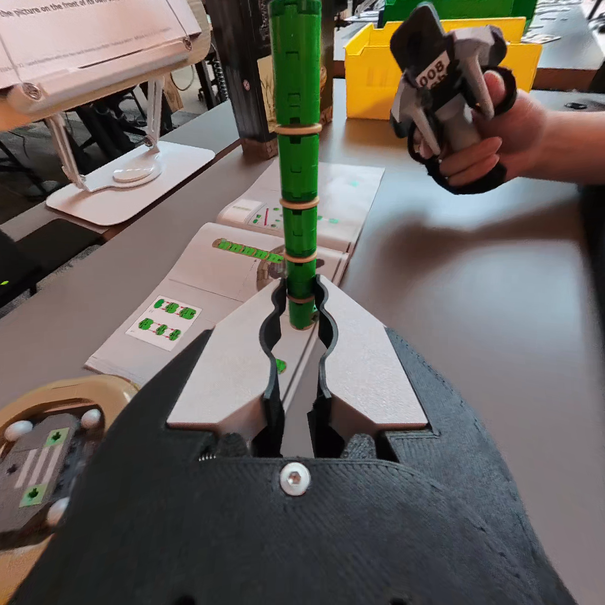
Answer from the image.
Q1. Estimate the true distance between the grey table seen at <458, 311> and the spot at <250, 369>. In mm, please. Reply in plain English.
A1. Straight-line distance, the grey table seen at <458, 311> to the spot at <250, 369>: 214 millimetres.

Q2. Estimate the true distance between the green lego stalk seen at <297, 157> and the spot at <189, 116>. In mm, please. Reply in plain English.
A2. Straight-line distance, the green lego stalk seen at <297, 157> to the spot at <189, 116>: 3091 millimetres.

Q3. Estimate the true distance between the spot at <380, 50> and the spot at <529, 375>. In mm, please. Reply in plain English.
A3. Straight-line distance, the spot at <380, 50> to the spot at <529, 375>: 504 millimetres.

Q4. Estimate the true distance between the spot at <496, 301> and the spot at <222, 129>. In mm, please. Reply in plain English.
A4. Straight-line distance, the spot at <496, 301> to the spot at <222, 129>: 550 millimetres.

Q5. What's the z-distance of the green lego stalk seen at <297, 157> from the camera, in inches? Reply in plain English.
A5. Relative to the camera, the green lego stalk seen at <297, 157> sits at a depth of 3.7 inches.

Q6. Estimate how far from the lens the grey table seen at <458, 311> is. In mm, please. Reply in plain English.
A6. The grey table seen at <458, 311> has a depth from the camera of 225 millimetres.

